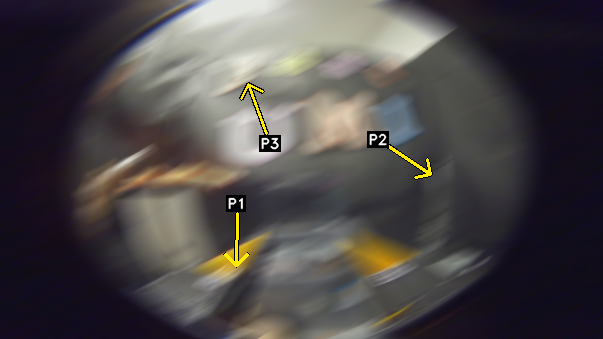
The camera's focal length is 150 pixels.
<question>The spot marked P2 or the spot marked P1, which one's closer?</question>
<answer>spot marked P1</answer>
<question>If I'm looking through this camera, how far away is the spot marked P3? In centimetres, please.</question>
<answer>65.5</answer>
